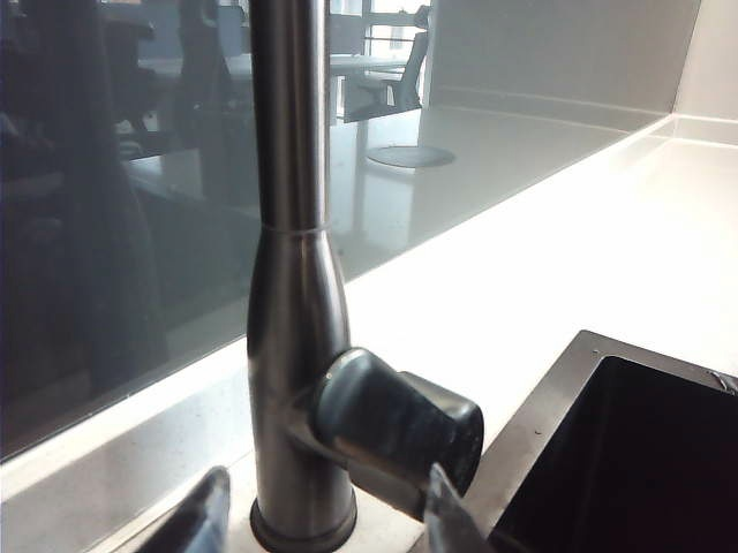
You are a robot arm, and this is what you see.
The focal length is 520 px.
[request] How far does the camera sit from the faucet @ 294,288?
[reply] ~0.181 meters
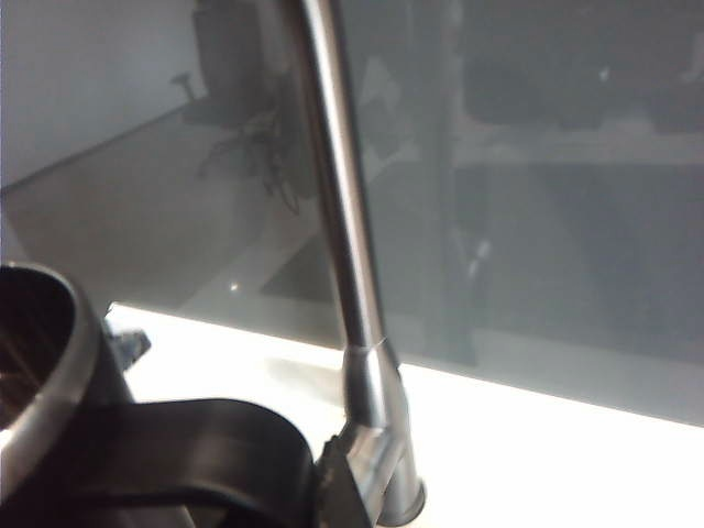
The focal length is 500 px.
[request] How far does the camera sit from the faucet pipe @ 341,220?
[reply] ~0.239 meters
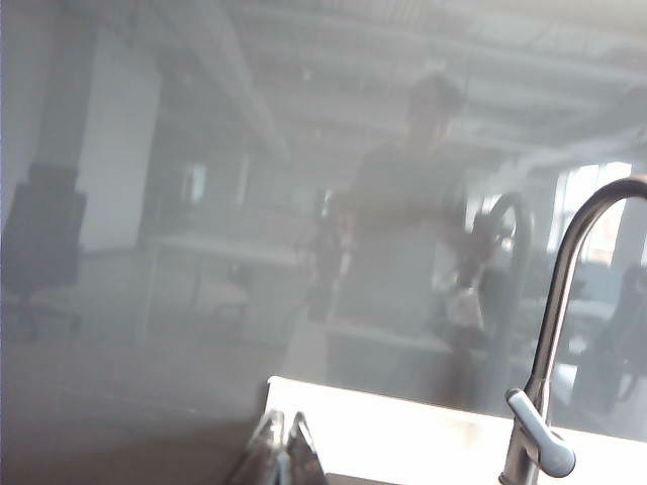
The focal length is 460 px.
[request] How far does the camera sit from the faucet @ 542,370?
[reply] ~0.567 meters
